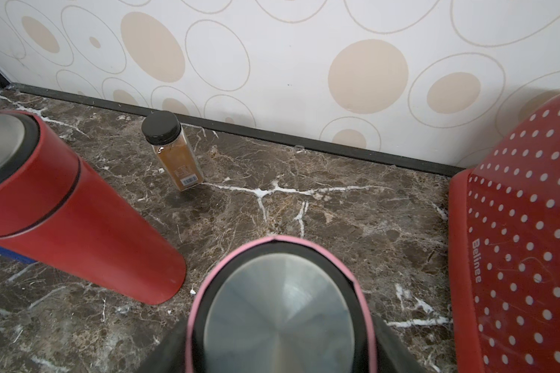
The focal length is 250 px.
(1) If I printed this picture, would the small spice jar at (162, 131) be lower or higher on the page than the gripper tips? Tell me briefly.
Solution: The small spice jar at (162, 131) is higher in the picture.
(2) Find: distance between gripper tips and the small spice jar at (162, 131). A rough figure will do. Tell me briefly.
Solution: Something like 27 centimeters.
